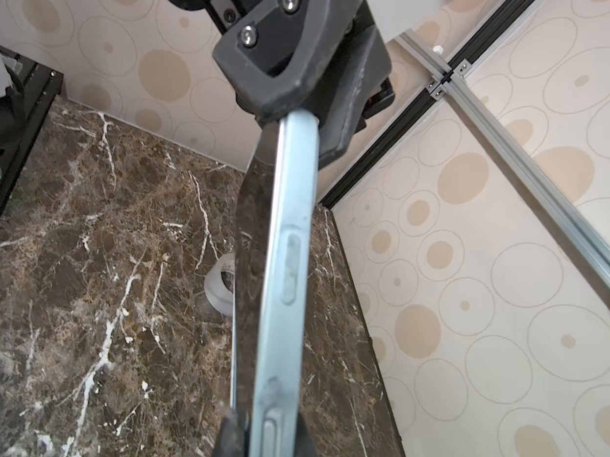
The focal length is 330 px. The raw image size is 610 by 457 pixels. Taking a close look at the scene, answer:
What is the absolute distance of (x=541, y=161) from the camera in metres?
0.636

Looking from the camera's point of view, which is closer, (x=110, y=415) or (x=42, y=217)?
(x=110, y=415)

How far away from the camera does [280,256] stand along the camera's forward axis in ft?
0.272

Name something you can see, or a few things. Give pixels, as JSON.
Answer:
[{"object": "clear tape roll", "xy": [221, 287]}]

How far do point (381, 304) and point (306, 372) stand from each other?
0.291 m

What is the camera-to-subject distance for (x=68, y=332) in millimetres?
383

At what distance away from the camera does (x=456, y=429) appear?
61.8 cm

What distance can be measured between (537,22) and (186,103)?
28.22 inches

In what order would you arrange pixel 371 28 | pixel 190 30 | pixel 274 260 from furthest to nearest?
pixel 190 30
pixel 371 28
pixel 274 260

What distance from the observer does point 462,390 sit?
24.80 inches

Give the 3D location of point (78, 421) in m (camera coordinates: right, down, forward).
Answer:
(-0.261, 0.208, 0.340)

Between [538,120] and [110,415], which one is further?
[538,120]

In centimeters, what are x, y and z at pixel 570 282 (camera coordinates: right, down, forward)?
(40.4, 7.9, 56.1)

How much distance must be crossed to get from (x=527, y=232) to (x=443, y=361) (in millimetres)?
266

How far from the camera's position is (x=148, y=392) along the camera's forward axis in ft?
1.329

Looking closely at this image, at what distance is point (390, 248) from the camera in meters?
0.834

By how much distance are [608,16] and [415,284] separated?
525 millimetres

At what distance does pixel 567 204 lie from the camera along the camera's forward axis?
0.565m
